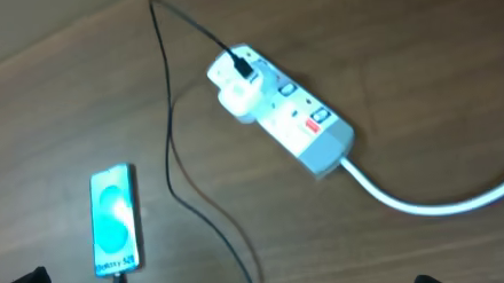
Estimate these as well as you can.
Starting above the white plug block near (268, 100), does the gripper need to move right in the image to reach the phone? no
If the phone were pulled directly toward the white plug block near (268, 100), would it move to the left or right in the image? right
